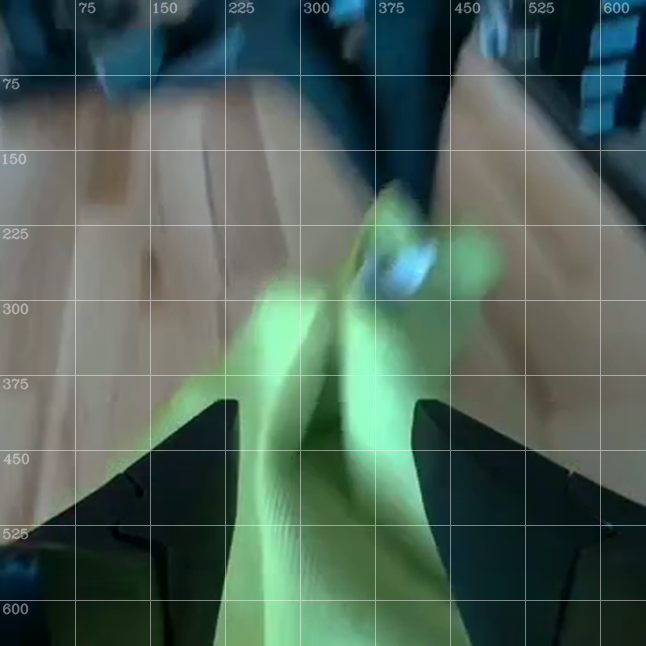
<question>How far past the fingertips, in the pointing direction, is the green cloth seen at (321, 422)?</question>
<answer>~98mm</answer>
